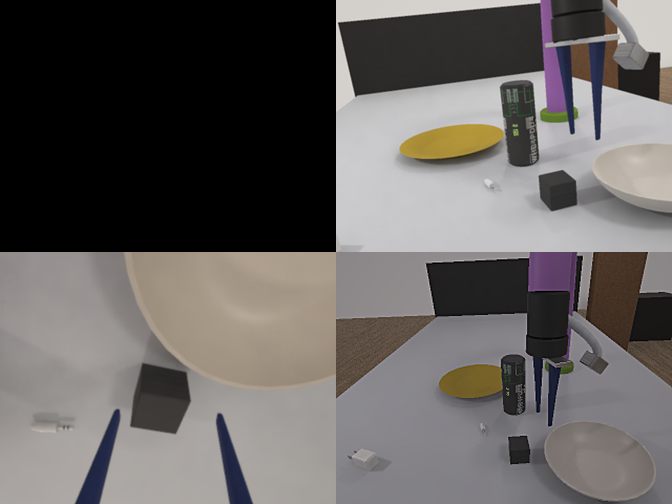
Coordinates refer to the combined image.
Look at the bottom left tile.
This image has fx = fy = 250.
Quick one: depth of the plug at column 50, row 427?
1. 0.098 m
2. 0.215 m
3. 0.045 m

2

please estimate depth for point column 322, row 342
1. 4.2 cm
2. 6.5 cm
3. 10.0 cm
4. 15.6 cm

4

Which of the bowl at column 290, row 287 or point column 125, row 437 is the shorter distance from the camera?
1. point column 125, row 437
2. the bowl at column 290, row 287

2

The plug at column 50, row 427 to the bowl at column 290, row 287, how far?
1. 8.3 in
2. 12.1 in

1

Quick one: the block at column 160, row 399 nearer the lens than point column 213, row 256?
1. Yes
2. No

2

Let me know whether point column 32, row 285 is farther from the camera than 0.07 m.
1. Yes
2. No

1

